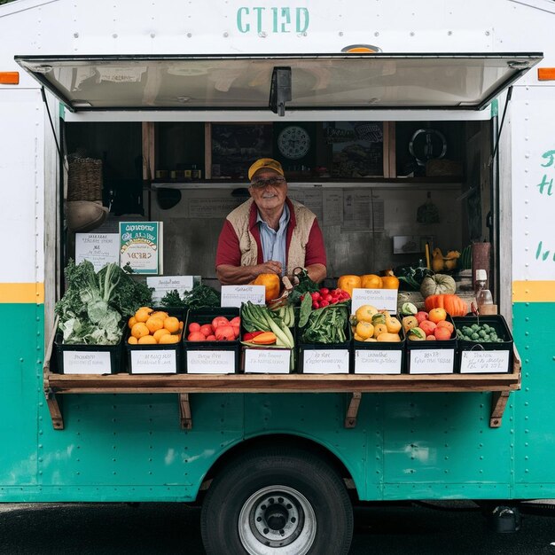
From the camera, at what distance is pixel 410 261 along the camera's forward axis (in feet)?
25.5

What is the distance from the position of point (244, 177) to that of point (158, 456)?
3.40 metres

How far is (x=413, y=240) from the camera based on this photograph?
7703 mm

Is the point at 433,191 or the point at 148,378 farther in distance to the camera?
the point at 433,191

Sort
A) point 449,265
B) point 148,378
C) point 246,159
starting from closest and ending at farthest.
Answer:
point 148,378, point 449,265, point 246,159

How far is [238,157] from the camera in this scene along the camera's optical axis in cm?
745

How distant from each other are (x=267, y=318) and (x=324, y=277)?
123cm

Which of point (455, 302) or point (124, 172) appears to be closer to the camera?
point (455, 302)

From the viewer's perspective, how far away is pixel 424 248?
7.65 metres

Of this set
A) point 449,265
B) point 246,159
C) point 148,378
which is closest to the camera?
point 148,378

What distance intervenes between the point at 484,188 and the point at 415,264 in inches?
44.2

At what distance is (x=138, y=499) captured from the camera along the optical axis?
15.1 ft

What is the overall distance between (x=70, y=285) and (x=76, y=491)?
1.20 m

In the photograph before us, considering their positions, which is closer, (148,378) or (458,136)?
(148,378)

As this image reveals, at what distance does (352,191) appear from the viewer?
7.73 m

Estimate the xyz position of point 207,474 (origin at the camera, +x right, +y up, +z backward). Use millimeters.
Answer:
(-421, -1194, -4750)

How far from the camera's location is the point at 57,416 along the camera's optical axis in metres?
4.50

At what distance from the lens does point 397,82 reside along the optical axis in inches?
182

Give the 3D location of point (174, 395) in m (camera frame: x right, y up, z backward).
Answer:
(-0.60, -0.69, -4.59)

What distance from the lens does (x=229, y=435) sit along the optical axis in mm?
4613

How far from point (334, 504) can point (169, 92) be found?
267 centimetres

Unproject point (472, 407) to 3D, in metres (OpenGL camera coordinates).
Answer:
(1.15, -0.77, -4.64)

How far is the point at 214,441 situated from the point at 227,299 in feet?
2.77
